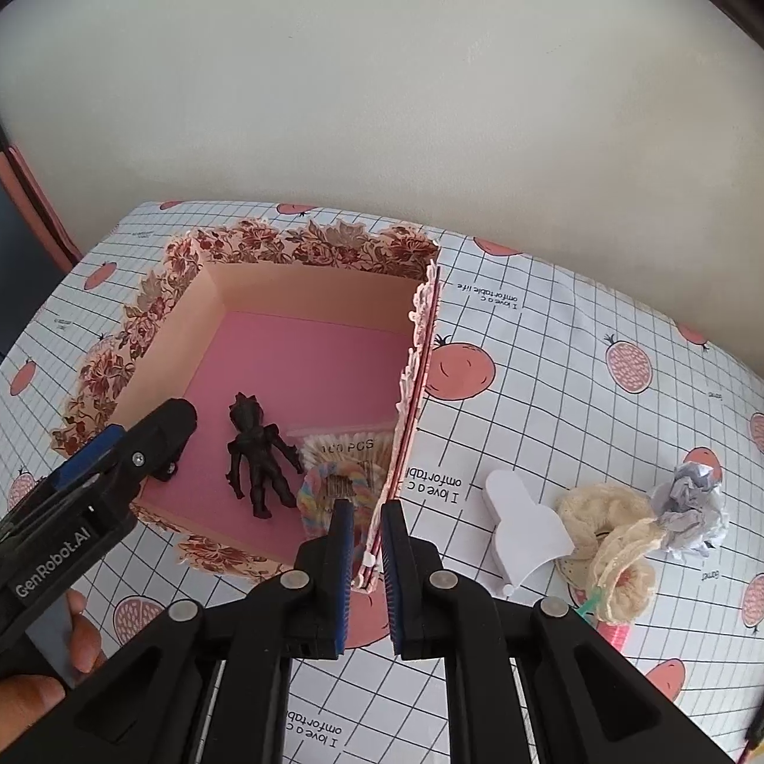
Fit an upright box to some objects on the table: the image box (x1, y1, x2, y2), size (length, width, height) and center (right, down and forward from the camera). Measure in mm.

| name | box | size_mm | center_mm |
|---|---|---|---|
| white plastic scoop | [483, 470, 574, 596] | [82, 57, 26] | [98, 102, 236] |

